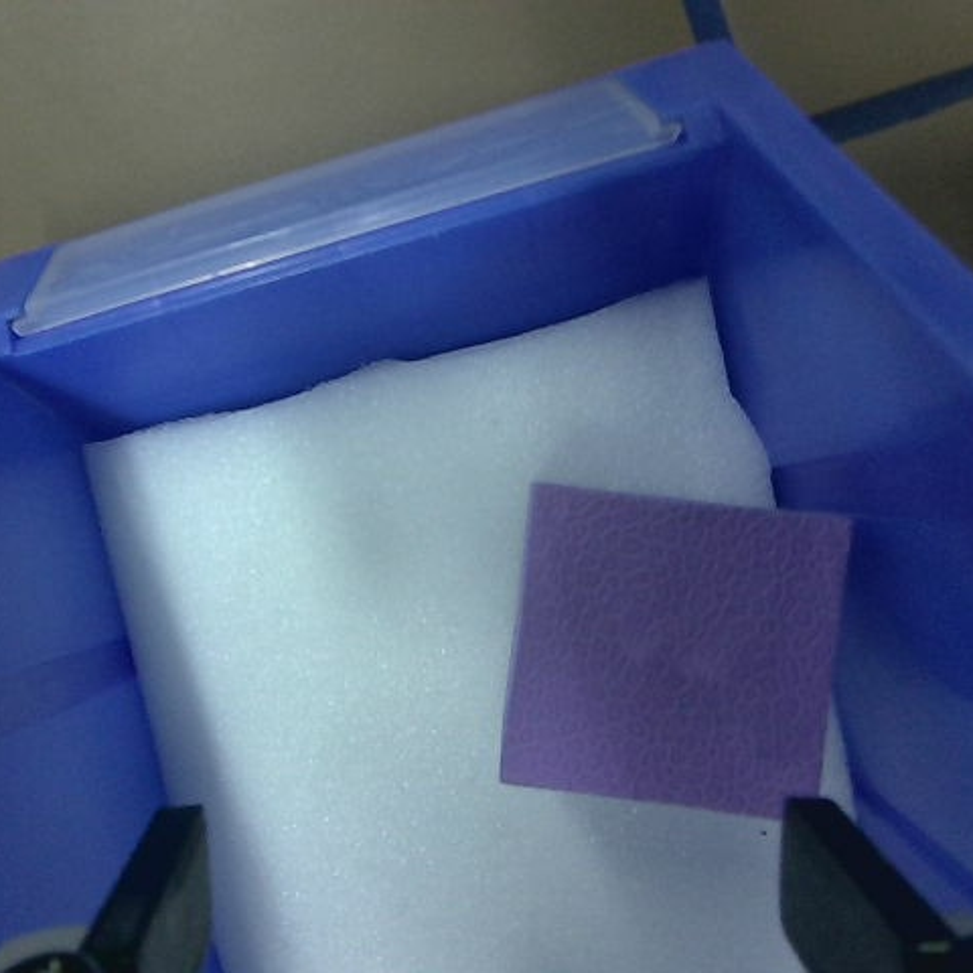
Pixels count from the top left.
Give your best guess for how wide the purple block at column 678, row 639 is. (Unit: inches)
2.3

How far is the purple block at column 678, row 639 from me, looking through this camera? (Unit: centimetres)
18.0

